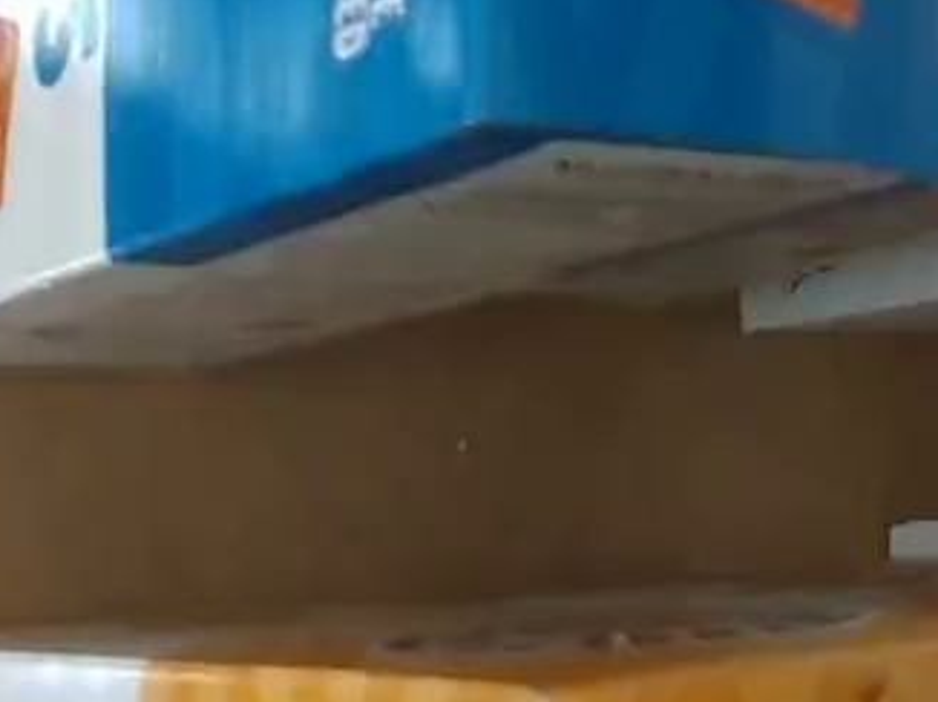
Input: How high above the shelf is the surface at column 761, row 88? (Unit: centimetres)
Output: 21.6
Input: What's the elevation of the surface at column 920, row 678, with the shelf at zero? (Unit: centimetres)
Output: 21.9
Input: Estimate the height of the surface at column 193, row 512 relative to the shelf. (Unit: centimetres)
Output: 0.0
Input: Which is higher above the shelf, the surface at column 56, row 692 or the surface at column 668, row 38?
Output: surface at column 668, row 38
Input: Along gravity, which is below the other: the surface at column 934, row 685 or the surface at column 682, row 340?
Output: surface at column 682, row 340
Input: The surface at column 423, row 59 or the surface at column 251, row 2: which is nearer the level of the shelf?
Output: surface at column 251, row 2
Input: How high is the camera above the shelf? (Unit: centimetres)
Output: 32.7
